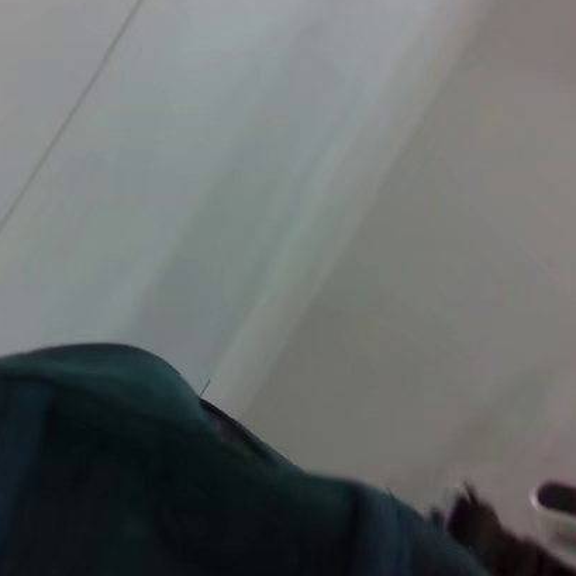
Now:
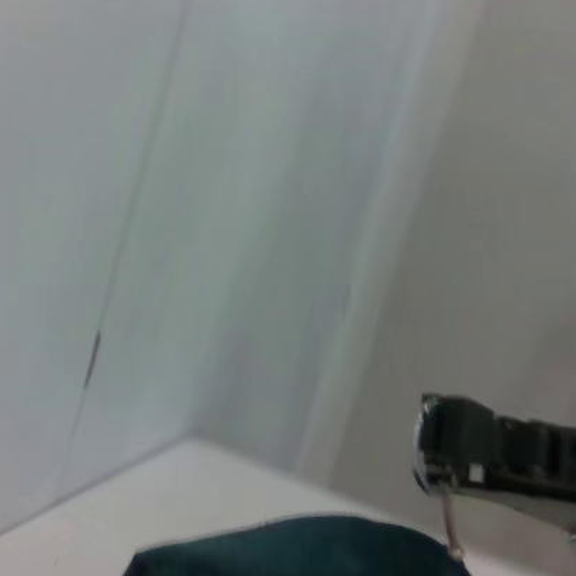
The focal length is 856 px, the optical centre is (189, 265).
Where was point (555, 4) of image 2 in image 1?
[451, 177]
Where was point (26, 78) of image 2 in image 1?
out of view
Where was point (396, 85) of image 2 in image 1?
[299, 189]
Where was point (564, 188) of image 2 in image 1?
[424, 337]
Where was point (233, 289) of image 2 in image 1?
[105, 304]
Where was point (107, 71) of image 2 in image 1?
[50, 26]
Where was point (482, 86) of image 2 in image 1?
[374, 229]
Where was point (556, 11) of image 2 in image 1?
[451, 183]
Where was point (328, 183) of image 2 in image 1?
[218, 249]
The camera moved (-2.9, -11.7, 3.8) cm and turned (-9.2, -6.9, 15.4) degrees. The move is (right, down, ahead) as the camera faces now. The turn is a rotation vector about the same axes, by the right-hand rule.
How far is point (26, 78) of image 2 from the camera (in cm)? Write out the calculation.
Match in image 1: out of view, so can't triangulate
Depth: about 48.0 cm
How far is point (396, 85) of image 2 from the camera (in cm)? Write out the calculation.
Match in image 1: (299, 189)
Lens distortion: small
Corrected for the turn = (299, 189) rotated by (9.2, 6.9, -15.4) degrees = (365, 3)
Shift in y = 3 - 85 = -82 px
Pixels from centre = 3 - 265 = -262 px
Depth = (focal length * move down - pixels from centre * move ahead) / shift = (856 * (-11.7) - (-262) * 3.8) / (-82) = (-10015.2 - (-995.6)) / (-82) = -9019.6 / (-82) = 110.0 cm
